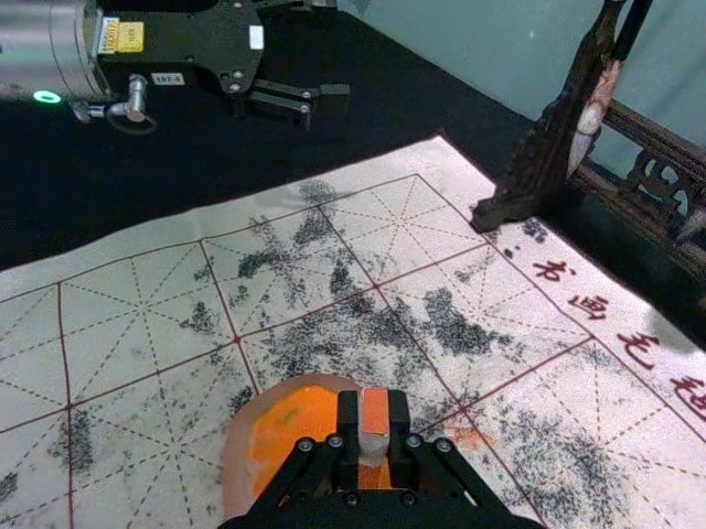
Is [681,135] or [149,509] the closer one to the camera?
[149,509]

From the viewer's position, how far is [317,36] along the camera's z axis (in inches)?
24.30

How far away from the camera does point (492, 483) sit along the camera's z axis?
0.212 metres

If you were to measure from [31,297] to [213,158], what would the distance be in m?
0.188

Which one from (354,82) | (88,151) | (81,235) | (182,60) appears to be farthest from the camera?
(354,82)

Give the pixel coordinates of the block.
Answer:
[374,411]

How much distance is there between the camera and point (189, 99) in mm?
481

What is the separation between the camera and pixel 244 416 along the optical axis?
225mm

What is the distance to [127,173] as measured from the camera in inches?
15.19

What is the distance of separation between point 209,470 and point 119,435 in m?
0.054

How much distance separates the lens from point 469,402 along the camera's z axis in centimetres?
24.1

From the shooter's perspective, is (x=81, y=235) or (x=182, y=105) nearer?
(x=81, y=235)

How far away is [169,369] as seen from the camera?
0.258 metres

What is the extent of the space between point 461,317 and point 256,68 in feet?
0.654

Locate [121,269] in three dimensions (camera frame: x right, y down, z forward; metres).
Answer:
(-0.164, 0.003, 0.310)

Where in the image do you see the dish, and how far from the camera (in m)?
[237, 464], 0.208 m

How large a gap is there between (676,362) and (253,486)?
24.8 cm

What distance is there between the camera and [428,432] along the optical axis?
0.230m

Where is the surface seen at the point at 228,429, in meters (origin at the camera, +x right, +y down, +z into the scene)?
(-0.066, 0.089, 0.234)
